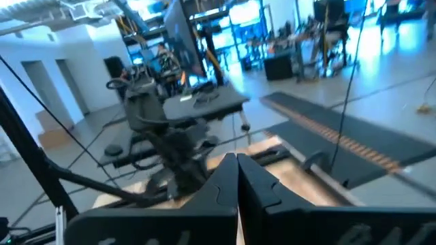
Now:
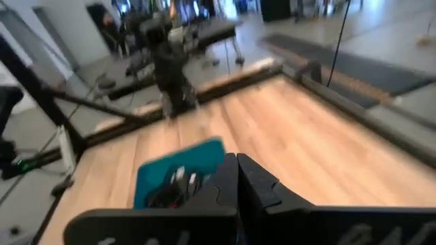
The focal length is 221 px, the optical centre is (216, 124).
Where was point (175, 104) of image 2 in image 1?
[180, 186]
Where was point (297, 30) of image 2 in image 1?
[299, 90]
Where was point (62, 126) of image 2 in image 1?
[60, 207]
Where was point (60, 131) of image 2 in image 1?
[58, 212]
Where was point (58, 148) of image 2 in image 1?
[54, 227]
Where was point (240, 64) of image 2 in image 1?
[246, 132]
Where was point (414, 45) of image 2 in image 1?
[414, 112]
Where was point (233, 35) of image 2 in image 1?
[240, 109]
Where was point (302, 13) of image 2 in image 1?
[303, 74]
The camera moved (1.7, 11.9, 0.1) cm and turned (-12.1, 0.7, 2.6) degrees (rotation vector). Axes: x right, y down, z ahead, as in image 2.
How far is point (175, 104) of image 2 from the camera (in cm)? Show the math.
In image 1: (180, 186)
Lens distortion: small
With the camera's turn undone = (180, 186) rotated by (12.1, -0.7, -2.6) degrees = (180, 139)
Shift in y = 139 - 104 = 35 px
Pixels from centre = 139 - 124 = 15 px
Depth = (focal length × move down - pixels from centre × move ahead) / shift = (221 × 11.9 - 15 × 0.1) / 35 = (2629.9 - 1.5) / 35 = 2628.4 / 35 = 75.1 cm
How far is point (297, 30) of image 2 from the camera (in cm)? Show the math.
In image 1: (299, 90)
Lens distortion: small
With the camera's turn undone = (299, 90) rotated by (12.1, -0.7, -2.6) degrees = (298, 36)
Shift in y = 36 - 30 = 6 px, too small to triangulate
Estimated depth ≈ 407.2 cm
